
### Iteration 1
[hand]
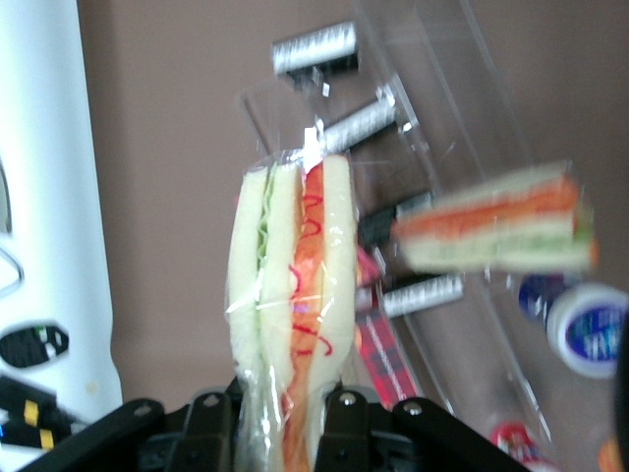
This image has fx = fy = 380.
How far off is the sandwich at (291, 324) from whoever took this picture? 13.0 cm
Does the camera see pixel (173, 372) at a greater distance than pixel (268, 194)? yes
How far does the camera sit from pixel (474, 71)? 44.1 cm
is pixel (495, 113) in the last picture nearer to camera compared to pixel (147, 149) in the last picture yes
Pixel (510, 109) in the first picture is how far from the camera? 44.3 cm

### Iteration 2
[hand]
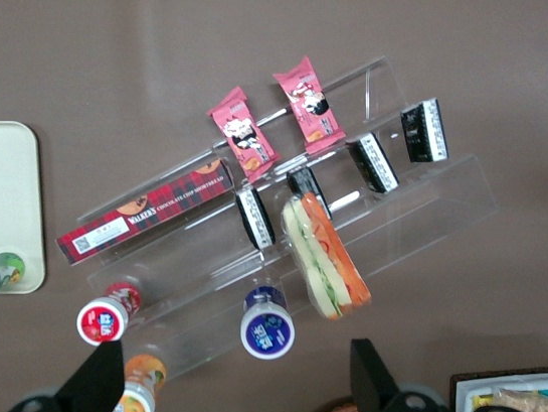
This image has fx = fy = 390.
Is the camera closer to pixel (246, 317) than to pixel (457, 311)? yes
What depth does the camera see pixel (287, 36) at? 58.9 cm
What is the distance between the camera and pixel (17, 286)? 59.7 cm
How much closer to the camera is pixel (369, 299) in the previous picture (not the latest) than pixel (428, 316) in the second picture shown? 23.9 cm
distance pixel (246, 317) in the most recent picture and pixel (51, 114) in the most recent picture 44.0 cm
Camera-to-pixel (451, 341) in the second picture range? 65.8 cm
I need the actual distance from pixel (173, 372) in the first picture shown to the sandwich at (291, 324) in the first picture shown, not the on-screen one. 52.8 cm
